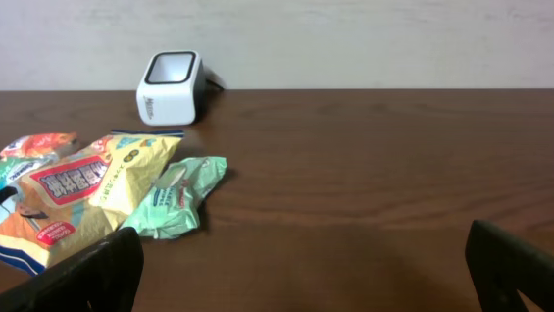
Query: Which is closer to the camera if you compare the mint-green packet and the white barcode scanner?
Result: mint-green packet
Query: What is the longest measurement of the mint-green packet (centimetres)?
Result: 10.8
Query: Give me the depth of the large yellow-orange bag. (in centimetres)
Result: 32.5
